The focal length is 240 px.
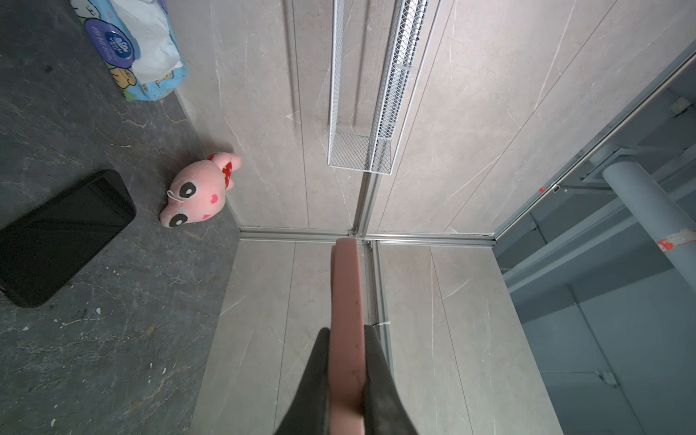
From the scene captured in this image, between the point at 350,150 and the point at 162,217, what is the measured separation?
1.187 ft

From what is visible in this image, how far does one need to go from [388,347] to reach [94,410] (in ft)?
1.970

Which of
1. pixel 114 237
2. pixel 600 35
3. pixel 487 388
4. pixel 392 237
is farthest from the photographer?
pixel 392 237

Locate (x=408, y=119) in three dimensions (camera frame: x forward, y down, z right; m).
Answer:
(0.544, -0.182, 0.137)

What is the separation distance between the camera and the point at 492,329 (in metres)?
0.777

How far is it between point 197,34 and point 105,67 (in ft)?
0.507

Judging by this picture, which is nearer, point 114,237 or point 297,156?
point 114,237

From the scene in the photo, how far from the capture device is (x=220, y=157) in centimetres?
49.8

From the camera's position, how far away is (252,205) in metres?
0.768

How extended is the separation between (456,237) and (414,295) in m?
0.283

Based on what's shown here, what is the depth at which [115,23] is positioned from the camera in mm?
269

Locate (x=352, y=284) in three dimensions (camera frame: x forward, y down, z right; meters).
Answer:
(0.089, 0.026, 0.002)

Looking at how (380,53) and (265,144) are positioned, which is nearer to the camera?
(380,53)

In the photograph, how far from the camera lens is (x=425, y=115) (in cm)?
53.5

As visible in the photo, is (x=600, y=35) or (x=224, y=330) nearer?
(x=600, y=35)

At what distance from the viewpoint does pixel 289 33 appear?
0.413 meters

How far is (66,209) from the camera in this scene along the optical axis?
10.32 inches

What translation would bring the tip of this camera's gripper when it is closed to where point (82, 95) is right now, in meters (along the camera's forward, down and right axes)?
(0.187, -0.171, -0.306)

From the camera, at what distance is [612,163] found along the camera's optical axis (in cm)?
155.9

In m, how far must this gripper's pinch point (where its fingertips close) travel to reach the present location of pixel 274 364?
0.713

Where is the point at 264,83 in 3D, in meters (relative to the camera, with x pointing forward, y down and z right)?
(0.475, -0.223, -0.163)

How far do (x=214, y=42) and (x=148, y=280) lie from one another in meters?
0.388

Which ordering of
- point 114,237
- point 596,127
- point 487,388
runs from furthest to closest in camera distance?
1. point 487,388
2. point 596,127
3. point 114,237

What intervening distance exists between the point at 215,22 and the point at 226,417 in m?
0.803

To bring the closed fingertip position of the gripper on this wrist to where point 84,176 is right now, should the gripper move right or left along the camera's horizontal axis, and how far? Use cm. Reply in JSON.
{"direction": "left", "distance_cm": 31.0}

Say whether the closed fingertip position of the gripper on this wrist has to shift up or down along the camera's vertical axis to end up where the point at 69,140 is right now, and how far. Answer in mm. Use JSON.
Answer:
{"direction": "up", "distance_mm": 118}

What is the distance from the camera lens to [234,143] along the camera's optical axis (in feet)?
1.900
